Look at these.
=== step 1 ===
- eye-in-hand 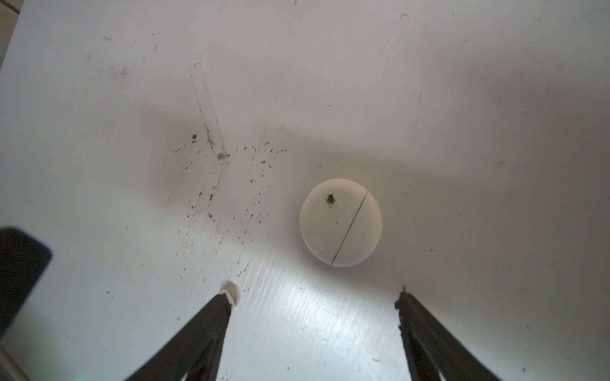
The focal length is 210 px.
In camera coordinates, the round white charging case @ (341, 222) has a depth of 12.5 centimeters.
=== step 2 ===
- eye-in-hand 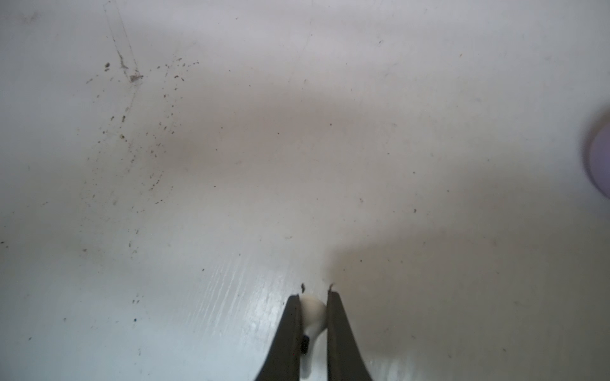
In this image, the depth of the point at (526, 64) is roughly 12.5 centimeters.
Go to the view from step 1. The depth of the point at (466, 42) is 13.3 centimeters.
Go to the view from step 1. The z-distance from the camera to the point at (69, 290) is 20.2 centimeters.
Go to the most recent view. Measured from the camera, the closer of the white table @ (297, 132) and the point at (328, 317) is the point at (328, 317).
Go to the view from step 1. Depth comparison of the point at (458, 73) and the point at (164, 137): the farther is the point at (164, 137).
